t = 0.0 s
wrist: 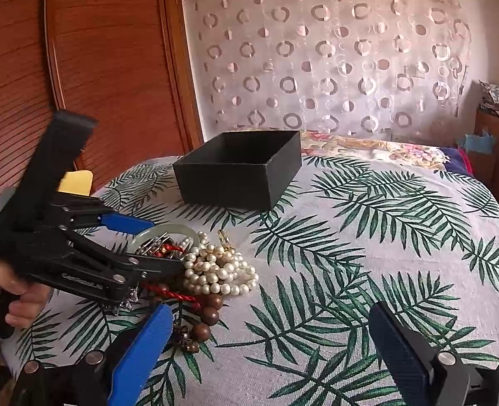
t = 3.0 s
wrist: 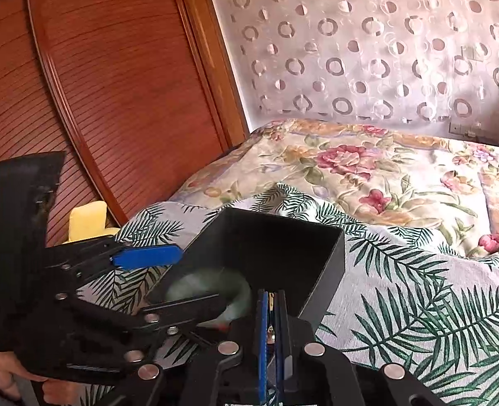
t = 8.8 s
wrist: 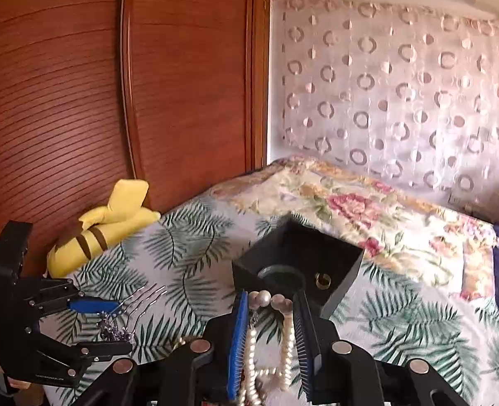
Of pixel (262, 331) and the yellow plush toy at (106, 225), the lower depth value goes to pixel (262, 331).
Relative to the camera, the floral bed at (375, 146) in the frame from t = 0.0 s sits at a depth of 118.8 cm.
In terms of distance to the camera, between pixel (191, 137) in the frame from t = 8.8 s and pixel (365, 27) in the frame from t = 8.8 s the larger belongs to pixel (365, 27) in the frame from t = 8.8 s.
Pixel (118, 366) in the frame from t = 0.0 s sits 6.2 cm from the camera.
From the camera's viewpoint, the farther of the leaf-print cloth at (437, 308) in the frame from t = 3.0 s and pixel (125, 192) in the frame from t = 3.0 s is pixel (125, 192) in the frame from t = 3.0 s.
